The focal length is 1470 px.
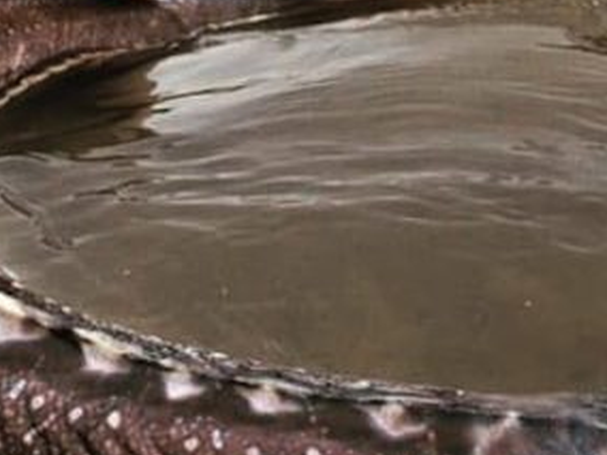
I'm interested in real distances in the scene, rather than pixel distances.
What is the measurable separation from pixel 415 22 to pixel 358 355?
1829 mm

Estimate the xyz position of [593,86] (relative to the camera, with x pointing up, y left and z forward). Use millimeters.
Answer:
(417, -857, 4329)

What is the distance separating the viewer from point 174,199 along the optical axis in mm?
3774

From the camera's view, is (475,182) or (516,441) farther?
(475,182)

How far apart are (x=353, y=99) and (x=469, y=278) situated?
100 centimetres

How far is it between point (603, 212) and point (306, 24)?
1445 millimetres

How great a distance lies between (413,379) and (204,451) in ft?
2.46

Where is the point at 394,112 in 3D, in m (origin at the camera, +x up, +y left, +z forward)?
(0.33, -0.26, 4.16)

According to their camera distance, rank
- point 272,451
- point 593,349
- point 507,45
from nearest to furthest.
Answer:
1. point 272,451
2. point 593,349
3. point 507,45

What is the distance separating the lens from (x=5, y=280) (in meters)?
2.90

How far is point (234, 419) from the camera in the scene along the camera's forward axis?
2478 millimetres

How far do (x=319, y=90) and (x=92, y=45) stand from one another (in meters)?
0.74

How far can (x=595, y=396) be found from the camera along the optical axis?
110 inches

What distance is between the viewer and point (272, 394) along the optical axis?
2.51m

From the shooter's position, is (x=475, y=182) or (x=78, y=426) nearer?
(x=78, y=426)

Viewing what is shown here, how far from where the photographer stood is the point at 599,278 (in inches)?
132

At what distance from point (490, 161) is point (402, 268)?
60cm

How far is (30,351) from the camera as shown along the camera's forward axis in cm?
259

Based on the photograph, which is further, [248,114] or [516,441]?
[248,114]

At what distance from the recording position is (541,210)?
364cm

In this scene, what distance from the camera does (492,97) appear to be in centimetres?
427

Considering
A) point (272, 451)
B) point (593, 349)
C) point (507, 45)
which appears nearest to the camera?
point (272, 451)

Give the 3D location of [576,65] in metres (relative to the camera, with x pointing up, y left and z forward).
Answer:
(0.50, -0.83, 4.47)
